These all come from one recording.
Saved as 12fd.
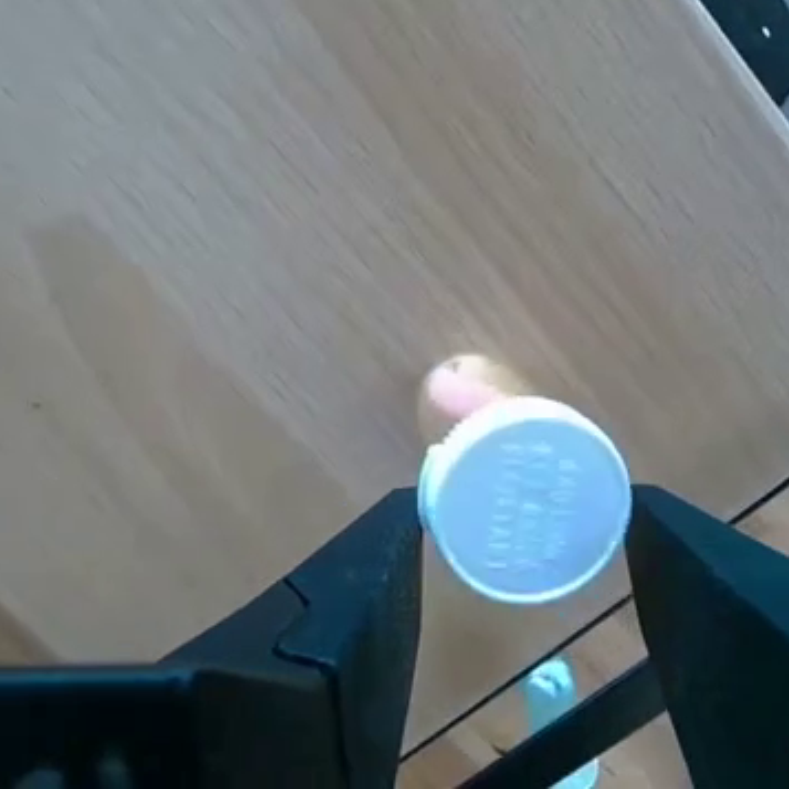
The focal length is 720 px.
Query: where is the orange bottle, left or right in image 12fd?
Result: right
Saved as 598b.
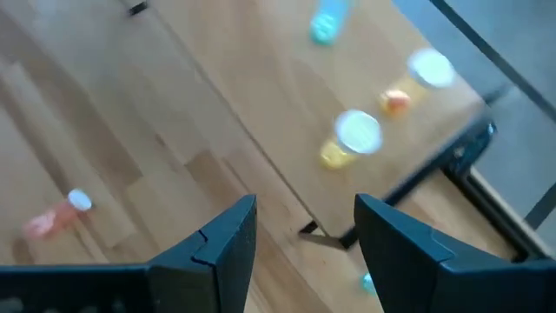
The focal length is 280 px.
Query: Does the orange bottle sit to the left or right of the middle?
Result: left
